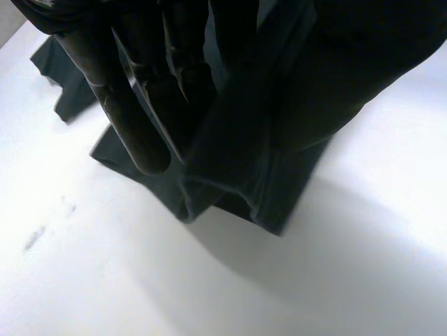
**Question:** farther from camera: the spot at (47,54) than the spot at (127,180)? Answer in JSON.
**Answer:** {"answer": true}

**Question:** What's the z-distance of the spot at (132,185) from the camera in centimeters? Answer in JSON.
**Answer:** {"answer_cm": 37.9}

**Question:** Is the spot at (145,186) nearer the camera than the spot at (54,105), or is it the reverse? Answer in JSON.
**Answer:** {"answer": "spot at (145,186)"}

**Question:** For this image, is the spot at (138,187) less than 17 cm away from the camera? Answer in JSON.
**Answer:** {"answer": false}

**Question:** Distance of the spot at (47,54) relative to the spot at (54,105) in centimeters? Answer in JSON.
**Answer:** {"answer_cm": 10.5}

